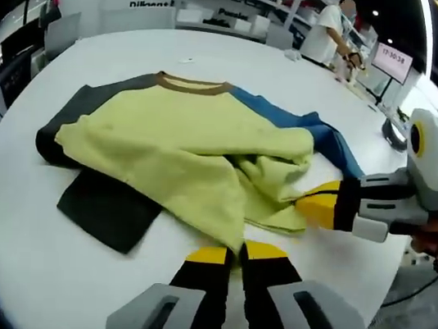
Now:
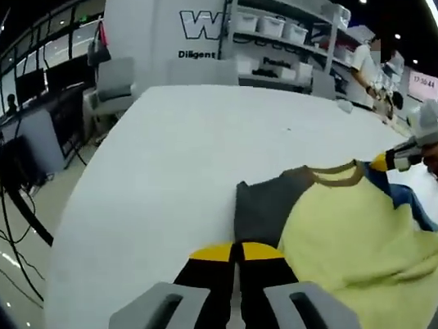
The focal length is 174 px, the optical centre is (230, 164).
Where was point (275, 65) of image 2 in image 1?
[231, 16]
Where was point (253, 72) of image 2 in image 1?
[204, 21]
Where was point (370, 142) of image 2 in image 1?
[305, 84]
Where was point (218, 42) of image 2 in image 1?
out of view
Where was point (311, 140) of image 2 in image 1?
[212, 69]
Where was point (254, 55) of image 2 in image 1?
[209, 5]
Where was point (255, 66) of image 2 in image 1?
[207, 15]
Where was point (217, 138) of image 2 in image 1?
[102, 72]
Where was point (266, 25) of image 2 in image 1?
out of view
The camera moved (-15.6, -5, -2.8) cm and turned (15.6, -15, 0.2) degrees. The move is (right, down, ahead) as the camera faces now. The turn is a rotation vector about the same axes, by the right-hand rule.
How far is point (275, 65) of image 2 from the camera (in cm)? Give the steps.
Same point in image 1: (231, 16)
Lens distortion: too large to triangulate
Depth by eye: about 246.6 cm
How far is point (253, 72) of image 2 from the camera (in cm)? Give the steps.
Same point in image 1: (204, 21)
Lens distortion: too large to triangulate
Depth by eye: about 201.2 cm
